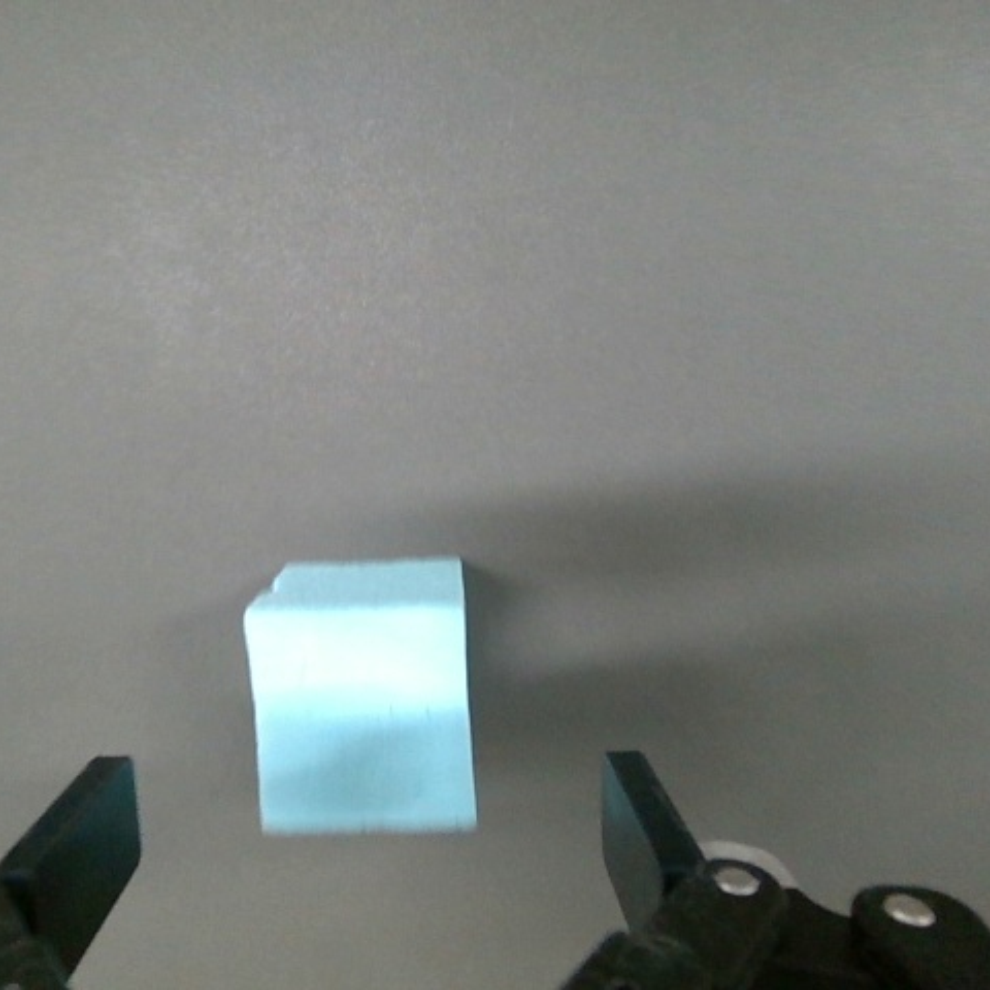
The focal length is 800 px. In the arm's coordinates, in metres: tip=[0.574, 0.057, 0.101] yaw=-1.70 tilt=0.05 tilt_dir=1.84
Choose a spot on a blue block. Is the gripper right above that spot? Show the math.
Blue block: pixel (355, 644)
Where the gripper would land: (390, 729)
Offset right in the image: about -0.009 m
Offset up in the image: about 0.023 m
Image right, in the arm's axes = (cos(yaw), sin(yaw)) = (cos(-1.70), sin(-1.70)) = (-0.129, -0.992)
Image up, in the arm's axes = (-sin(yaw), cos(yaw)) = (0.992, -0.129)
Move = offset right * image right + offset up * image up = -0.009 * (-0.129, -0.992) + 0.023 * (0.992, -0.129) = (0.024, 0.006) m
Goal = tip + move = (0.574, 0.057) + (0.024, 0.006) = (0.598, 0.063) m
Distance to move = sqrt(0.024^2 + 0.006^2) = 0.025 m
Lined up (within 0.02 m)? 0.025 >= 0.02, so no
